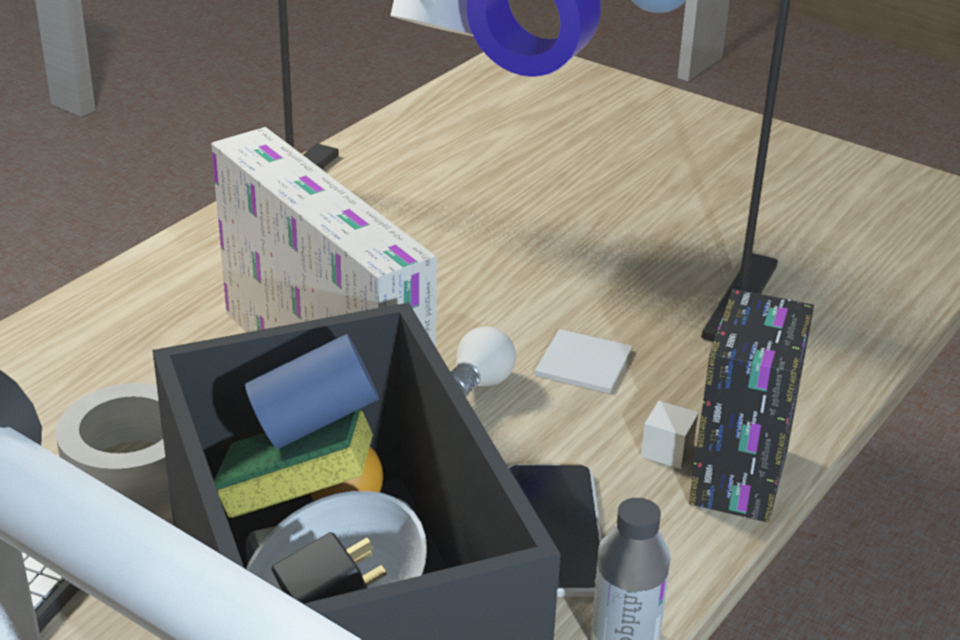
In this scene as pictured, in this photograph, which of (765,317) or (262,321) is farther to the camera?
(262,321)

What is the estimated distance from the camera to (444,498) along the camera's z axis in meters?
1.127

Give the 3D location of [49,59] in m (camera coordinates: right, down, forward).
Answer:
(-1.007, -0.609, 3.482)

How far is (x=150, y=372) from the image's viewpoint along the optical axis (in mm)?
1362

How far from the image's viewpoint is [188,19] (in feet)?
13.142

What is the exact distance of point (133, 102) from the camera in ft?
11.769

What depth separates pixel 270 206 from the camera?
1.282 meters

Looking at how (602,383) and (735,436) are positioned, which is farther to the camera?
(602,383)

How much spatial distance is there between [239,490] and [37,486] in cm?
43.9

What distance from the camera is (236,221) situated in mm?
1352

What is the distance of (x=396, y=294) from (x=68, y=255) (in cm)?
198.5

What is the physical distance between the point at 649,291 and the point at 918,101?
8.018 ft

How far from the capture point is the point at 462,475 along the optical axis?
1069 mm

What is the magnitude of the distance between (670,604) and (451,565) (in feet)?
0.557

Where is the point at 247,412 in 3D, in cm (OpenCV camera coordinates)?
(-18.0, 7.1, 115.1)

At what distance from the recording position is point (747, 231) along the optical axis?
1.433m

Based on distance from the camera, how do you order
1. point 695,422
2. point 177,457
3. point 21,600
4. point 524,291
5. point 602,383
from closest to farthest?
point 21,600 < point 177,457 < point 695,422 < point 602,383 < point 524,291
